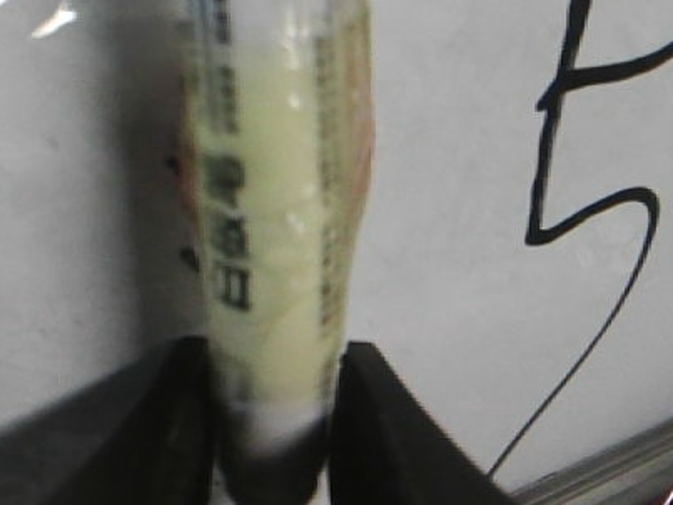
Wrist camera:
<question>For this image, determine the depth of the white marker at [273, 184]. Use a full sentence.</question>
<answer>The camera is separated from the white marker at [273, 184] by 0.074 metres.</answer>
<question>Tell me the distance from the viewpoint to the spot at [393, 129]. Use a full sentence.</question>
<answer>Seen from the camera, the spot at [393, 129] lies at a depth of 0.118 metres.</answer>
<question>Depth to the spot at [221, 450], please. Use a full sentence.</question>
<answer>In camera coordinates, the spot at [221, 450] has a depth of 0.097 metres.</answer>
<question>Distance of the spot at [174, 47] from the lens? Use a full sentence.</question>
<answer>The picture puts the spot at [174, 47] at a depth of 0.086 metres.</answer>
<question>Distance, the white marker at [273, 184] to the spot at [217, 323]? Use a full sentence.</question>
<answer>The estimated distance from the spot at [217, 323] to the white marker at [273, 184] is 0.020 metres.</answer>
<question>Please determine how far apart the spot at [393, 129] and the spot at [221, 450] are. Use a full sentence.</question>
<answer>The vector from the spot at [393, 129] to the spot at [221, 450] has a length of 0.050 metres.</answer>
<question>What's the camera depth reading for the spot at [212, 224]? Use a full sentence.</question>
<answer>In this image, the depth of the spot at [212, 224] is roughly 0.078 metres.</answer>
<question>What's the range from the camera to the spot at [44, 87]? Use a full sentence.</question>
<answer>The spot at [44, 87] has a depth from the camera of 0.080 metres.</answer>
